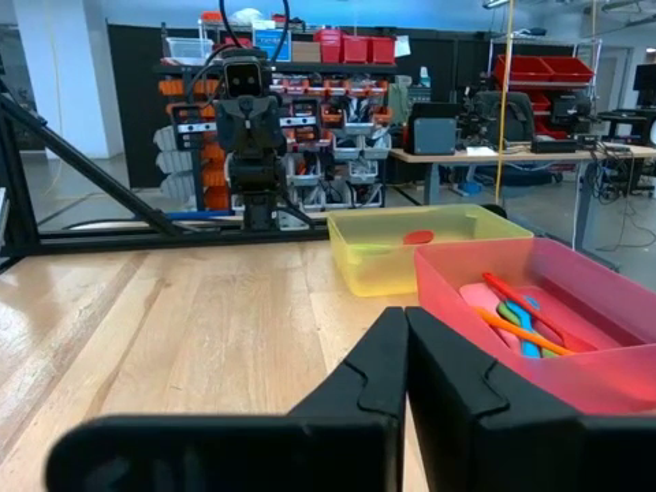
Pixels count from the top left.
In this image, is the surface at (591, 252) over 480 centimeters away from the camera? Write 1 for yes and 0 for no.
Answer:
0
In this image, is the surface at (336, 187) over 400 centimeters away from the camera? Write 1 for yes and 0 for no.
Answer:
0
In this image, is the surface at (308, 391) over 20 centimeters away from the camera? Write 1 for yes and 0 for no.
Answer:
1
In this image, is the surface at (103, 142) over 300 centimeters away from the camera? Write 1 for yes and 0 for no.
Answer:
1
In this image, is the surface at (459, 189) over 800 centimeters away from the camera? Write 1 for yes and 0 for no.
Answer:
0
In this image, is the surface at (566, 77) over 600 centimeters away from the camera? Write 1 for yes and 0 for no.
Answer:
0
